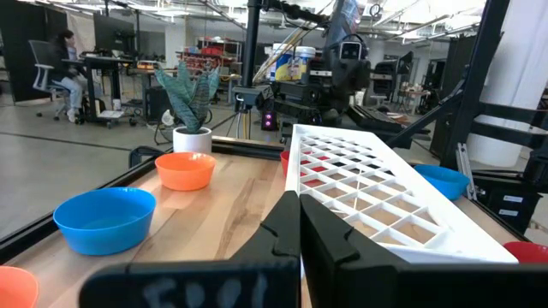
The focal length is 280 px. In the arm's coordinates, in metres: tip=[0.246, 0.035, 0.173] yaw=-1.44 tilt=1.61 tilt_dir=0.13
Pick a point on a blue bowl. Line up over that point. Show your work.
Blue bowl: at (111, 230)
Spot straight below the gripper: below the picture
Offset right in the picture: about -0.207 m
Offset up in the picture: about 0.208 m
Picture right, in the arm's axes = (cos(yaw), sin(yaw)) = (cos(-1.44), sin(-1.44)) = (0.130, -0.991)
Picture up, in the arm's axes = (-sin(yaw), cos(yaw)) = (0.991, 0.130)
Move = offset right * picture right + offset up * picture up = -0.207 * (0.130, -0.991) + 0.208 * (0.991, 0.130) = (0.179, 0.232) m
Goal = tip + move = (0.246, 0.035) + (0.179, 0.232) = (0.425, 0.267) m
Length of the move = sqrt(0.179^2 + 0.232^2) = 0.293 m
Lined up to begin with (within 0.02 m)? 0.293 >= 0.02, so no
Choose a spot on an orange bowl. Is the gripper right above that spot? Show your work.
Orange bowl: at (18, 281)
Spot straight below the gripper: below the picture
Offset right in the picture: about -0.242 m
Offset up in the picture: about 0.115 m
Picture right, in the arm's axes = (cos(yaw), sin(yaw)) = (cos(-1.44), sin(-1.44)) = (0.130, -0.991)
Picture up, in the arm's axes = (-sin(yaw), cos(yaw)) = (0.991, 0.130)
Move = offset right * picture right + offset up * picture up = -0.242 * (0.130, -0.991) + 0.115 * (0.991, 0.130) = (0.083, 0.255) m
Goal = tip + move = (0.246, 0.035) + (0.083, 0.255) = (0.329, 0.290) m
Length of the move = sqrt(0.083^2 + 0.255^2) = 0.268 m
Lined up (within 0.02 m)? 0.268 >= 0.02, so no
